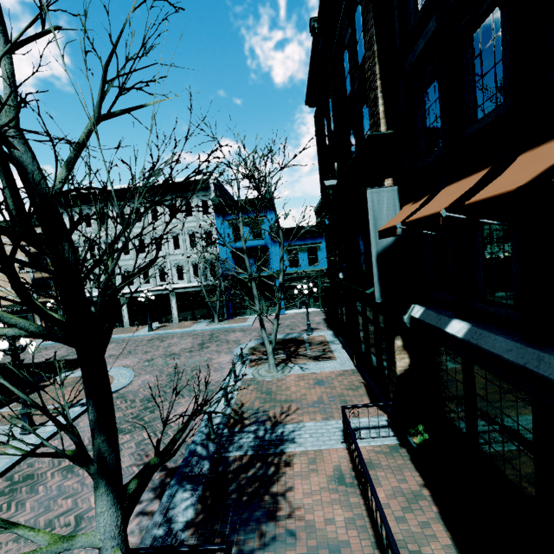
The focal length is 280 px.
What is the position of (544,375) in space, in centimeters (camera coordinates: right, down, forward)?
(322, 118, 332)

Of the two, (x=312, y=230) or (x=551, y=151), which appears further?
(x=312, y=230)

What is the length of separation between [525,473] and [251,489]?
209 inches

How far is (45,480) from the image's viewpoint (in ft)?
24.9

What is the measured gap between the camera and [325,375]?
1211 centimetres

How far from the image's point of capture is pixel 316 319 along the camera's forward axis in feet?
75.9

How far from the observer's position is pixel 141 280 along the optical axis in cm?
2728

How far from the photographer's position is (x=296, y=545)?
16.7 feet

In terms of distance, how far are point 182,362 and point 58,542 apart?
13.8 m

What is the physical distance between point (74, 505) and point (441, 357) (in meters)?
9.42

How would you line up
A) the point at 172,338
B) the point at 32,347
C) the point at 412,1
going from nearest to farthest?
1. the point at 412,1
2. the point at 32,347
3. the point at 172,338

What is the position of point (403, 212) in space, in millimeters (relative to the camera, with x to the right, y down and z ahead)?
(2838, -1443, 6199)

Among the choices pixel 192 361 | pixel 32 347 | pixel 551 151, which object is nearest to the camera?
pixel 551 151

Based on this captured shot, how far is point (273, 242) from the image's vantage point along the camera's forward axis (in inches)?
1020

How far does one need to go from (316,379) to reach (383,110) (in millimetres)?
9871

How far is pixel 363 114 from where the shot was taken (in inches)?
370

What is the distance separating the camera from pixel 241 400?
35.0 ft

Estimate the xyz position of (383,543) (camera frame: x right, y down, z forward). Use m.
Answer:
(1.76, 4.42, 4.60)

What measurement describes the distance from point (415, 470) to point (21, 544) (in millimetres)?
8704

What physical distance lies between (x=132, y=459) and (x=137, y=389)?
5.41 metres

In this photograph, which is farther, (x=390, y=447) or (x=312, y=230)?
(x=312, y=230)

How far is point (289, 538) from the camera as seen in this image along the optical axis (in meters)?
5.23
